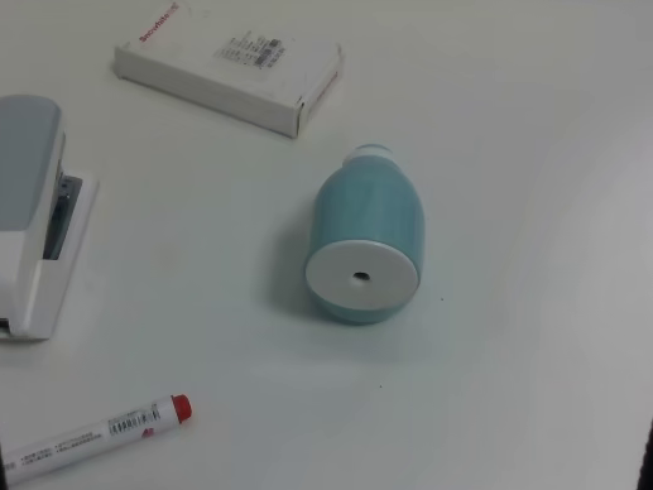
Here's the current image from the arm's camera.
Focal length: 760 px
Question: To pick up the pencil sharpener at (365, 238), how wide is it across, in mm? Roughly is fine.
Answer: About 60mm.

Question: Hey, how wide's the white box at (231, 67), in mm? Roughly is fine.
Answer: Looks like 65mm.

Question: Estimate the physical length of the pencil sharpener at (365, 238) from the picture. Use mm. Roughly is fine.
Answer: 102mm end to end.

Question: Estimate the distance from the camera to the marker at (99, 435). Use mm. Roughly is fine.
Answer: The camera is 396mm from the marker at (99, 435).

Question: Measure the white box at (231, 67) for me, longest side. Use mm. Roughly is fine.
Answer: Maybe 138mm.

